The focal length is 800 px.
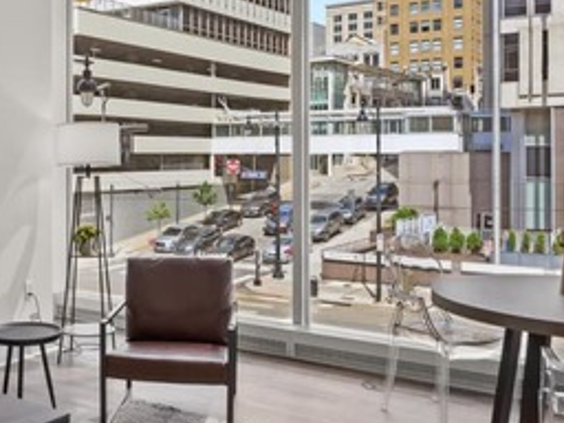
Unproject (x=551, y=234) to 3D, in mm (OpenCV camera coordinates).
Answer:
(1446, 111, 4867)

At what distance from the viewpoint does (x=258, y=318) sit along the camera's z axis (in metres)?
5.57

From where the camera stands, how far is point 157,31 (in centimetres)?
590

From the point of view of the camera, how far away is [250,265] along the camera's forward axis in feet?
18.5

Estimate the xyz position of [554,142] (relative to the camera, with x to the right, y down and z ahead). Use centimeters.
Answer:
(146, -40, 484)

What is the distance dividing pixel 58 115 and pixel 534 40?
3372 mm

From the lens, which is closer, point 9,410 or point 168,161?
point 9,410

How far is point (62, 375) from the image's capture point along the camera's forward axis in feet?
15.9

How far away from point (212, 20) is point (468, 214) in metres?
2.20

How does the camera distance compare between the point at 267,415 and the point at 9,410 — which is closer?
the point at 9,410

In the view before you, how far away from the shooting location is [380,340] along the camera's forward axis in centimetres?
521

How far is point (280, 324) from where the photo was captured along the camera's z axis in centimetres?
550

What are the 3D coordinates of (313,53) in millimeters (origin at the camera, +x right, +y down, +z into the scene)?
(196, -1042, 5353)

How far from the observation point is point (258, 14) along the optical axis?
5576 mm

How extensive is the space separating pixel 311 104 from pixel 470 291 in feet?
6.52

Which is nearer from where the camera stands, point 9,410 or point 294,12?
point 9,410

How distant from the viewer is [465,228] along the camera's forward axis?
504 cm

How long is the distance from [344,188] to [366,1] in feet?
3.99

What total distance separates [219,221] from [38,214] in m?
1.32

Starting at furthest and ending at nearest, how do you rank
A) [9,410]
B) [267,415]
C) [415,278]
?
1. [415,278]
2. [267,415]
3. [9,410]

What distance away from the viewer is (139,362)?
12.4ft

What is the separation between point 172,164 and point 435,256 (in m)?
1.95

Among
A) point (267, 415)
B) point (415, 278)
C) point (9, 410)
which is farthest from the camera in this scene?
point (415, 278)
